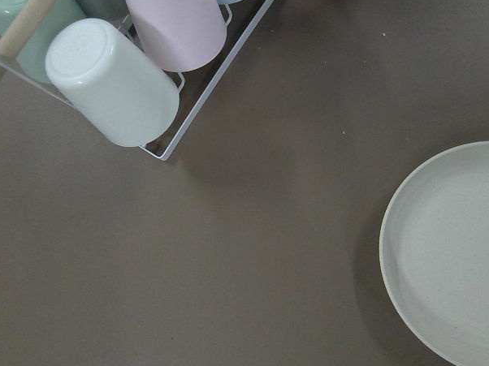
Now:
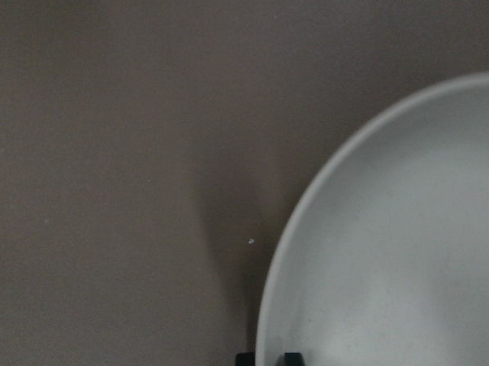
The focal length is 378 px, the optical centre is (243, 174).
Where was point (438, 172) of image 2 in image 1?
out of view
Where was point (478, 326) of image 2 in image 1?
out of view
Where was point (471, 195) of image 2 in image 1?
out of view
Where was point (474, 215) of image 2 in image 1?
out of view
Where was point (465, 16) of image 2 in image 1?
out of view
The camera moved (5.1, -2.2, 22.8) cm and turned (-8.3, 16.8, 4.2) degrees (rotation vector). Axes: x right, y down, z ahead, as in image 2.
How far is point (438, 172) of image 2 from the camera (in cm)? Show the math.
Match in image 1: out of view, so can't triangulate
Depth by eye ≈ 16.2 cm
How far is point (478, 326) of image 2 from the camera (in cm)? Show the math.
Match in image 1: out of view, so can't triangulate
Depth by eye ≈ 16.4 cm
